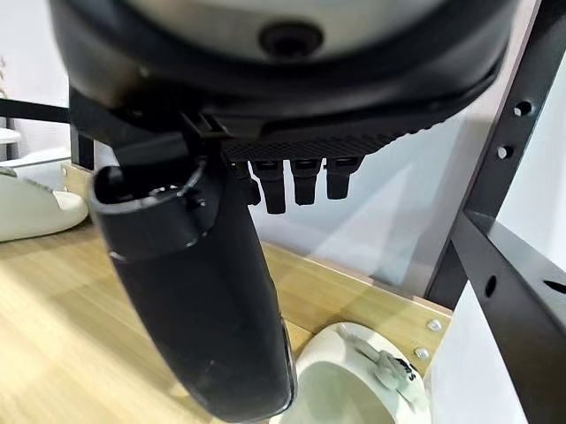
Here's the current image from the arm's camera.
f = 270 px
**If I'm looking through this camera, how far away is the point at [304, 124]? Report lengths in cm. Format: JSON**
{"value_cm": 6.5}

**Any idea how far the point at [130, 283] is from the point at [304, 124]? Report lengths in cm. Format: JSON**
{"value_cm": 5.4}

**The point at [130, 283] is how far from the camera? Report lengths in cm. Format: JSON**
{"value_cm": 6.0}

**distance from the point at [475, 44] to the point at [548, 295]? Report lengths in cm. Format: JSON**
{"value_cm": 6.6}

